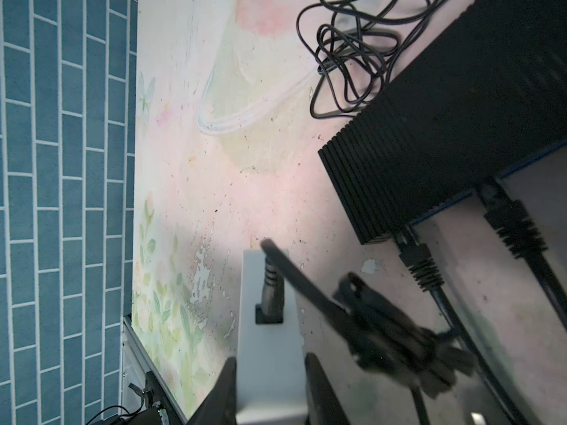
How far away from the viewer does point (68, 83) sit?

Somewhere near 20.5 in.

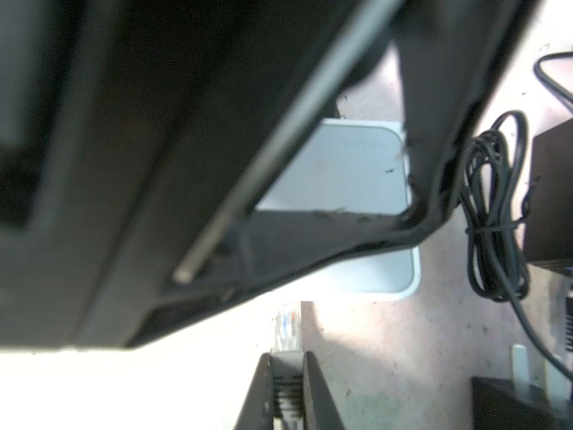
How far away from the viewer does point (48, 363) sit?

Somewhere near 3.8 in.

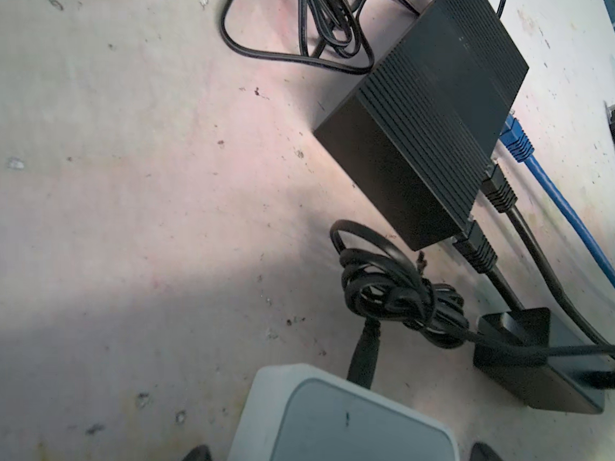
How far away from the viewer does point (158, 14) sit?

Somewhere near 5.2 in.

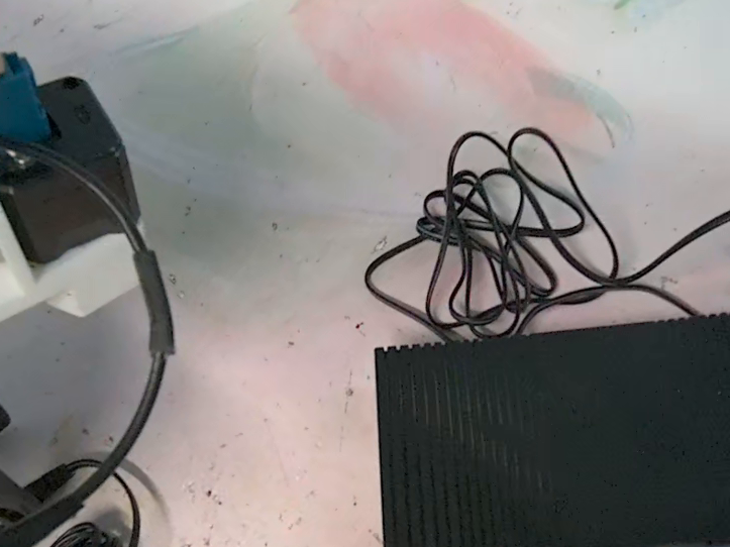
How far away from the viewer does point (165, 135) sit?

Somewhere near 13.3 in.

